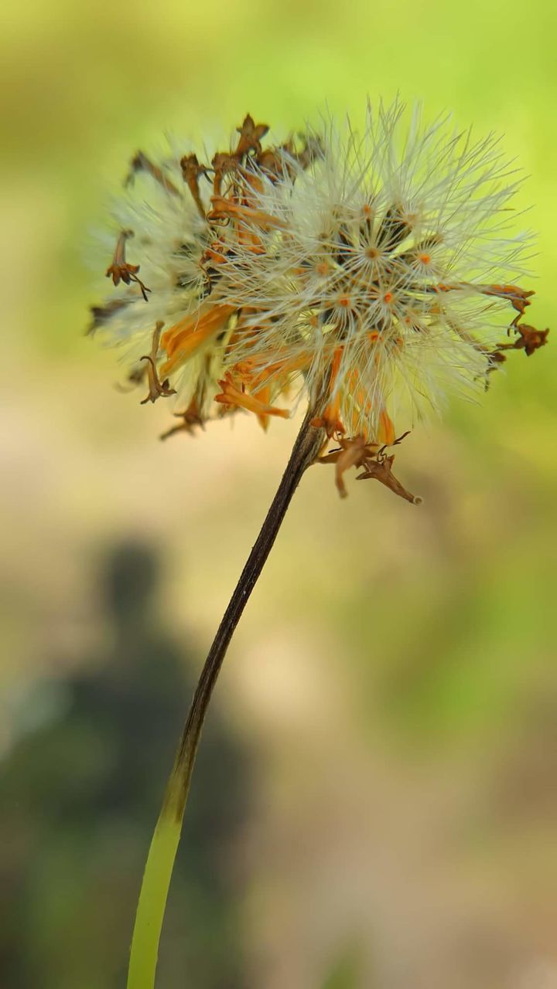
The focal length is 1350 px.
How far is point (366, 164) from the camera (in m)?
0.068
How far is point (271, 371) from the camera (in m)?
0.068
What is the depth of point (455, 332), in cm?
6.8
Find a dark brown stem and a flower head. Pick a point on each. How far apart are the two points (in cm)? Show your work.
Dark brown stem: pixel (234, 614), depth ~ 6.5 cm
Flower head: pixel (322, 276), depth ~ 6.6 cm
Offset across the image ~ 1.7 cm
Depth offset = 6.6 - 6.5 = 0.1 cm
Straight-line distance = sqrt(offset across the image**2 + depth offset**2) = sqrt(1.7**2 + 0.1**2) = 1.7 cm
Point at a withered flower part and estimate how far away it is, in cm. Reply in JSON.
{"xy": [152, 373], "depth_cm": 6.7}
